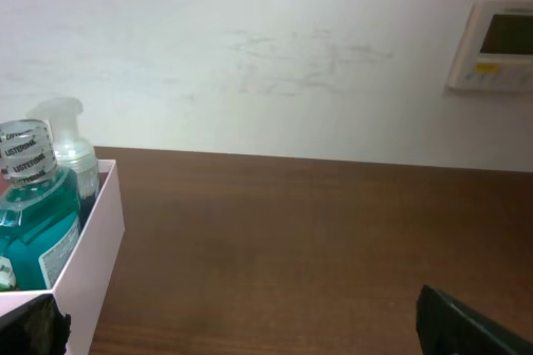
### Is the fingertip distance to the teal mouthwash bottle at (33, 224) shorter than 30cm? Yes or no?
Yes.

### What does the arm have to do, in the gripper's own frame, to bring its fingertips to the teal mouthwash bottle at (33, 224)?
12.3cm to the left / 4.2cm down / 11.7cm forward.

